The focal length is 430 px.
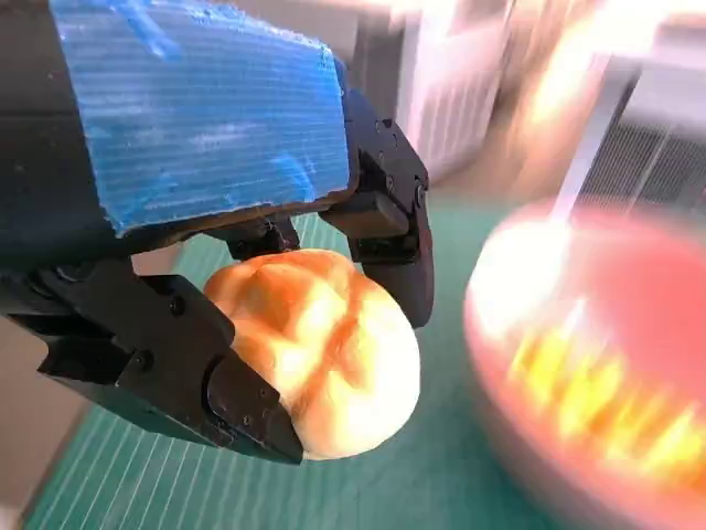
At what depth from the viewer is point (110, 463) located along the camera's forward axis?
9.78 inches

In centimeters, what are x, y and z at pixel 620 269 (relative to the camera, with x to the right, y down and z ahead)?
(18.4, 0.1, 29.3)

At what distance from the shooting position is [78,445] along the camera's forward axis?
255 millimetres

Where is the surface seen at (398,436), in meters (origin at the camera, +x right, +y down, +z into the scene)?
(0.030, 0.106, 0.272)

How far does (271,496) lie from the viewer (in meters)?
0.24

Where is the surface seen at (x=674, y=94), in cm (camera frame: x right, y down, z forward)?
(62.7, -33.7, 83.2)

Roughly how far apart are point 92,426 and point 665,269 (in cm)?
37.8

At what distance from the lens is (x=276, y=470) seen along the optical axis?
0.25 m

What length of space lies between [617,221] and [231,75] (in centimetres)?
29.7

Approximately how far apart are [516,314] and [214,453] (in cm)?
20.8

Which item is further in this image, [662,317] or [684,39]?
[684,39]

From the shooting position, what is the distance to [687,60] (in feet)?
2.64

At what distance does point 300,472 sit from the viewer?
0.823 feet

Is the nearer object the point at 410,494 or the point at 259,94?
the point at 259,94

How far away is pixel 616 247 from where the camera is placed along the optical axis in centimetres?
29.0

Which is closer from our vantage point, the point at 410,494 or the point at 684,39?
the point at 410,494

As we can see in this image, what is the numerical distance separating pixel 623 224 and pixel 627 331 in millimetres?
74

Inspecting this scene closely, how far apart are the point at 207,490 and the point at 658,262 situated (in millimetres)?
313

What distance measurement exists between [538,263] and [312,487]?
0.20 metres

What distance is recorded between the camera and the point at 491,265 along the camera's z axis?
25.9 centimetres

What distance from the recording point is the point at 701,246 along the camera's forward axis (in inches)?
10.51

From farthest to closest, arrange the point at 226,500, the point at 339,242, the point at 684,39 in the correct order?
the point at 684,39 → the point at 339,242 → the point at 226,500

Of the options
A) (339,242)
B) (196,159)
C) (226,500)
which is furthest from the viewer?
(339,242)
